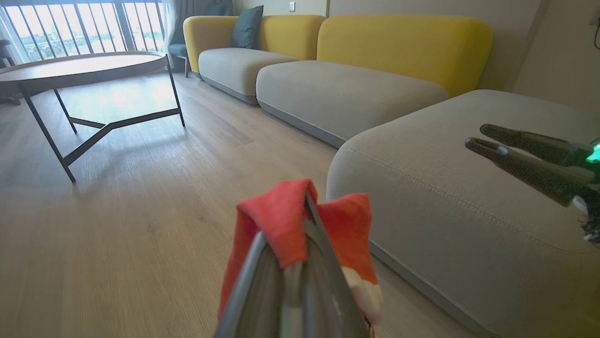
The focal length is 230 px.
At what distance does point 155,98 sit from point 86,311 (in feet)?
6.167

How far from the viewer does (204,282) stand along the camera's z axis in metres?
0.644

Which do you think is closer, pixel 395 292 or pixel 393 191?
pixel 393 191

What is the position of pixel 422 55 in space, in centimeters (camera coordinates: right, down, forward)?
(67.5, -58.0, 122.2)

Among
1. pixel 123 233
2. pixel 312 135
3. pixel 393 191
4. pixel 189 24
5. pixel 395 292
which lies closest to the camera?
pixel 393 191

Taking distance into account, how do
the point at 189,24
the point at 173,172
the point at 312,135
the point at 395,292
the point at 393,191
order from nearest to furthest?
the point at 393,191, the point at 395,292, the point at 173,172, the point at 312,135, the point at 189,24

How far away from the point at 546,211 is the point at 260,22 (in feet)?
8.287

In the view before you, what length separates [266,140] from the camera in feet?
4.502

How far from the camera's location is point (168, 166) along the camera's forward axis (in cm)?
113.7

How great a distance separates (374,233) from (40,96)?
3.171m

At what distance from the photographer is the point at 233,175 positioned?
1.069 m

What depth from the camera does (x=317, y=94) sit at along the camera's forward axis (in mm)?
1203

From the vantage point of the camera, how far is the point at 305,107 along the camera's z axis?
1300 mm

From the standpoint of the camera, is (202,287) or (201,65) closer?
(202,287)

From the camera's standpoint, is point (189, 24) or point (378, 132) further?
point (189, 24)

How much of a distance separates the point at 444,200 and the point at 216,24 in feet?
8.839

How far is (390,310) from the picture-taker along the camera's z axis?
1.881 ft

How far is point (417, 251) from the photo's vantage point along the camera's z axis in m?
0.514

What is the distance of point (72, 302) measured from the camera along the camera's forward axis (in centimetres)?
58.7

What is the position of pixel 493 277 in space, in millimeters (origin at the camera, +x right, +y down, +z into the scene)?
(356, 209, 399)

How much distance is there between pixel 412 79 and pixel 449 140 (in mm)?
764

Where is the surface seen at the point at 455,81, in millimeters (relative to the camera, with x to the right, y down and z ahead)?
(807, -411, 1145)

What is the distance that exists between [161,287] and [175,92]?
118.2cm
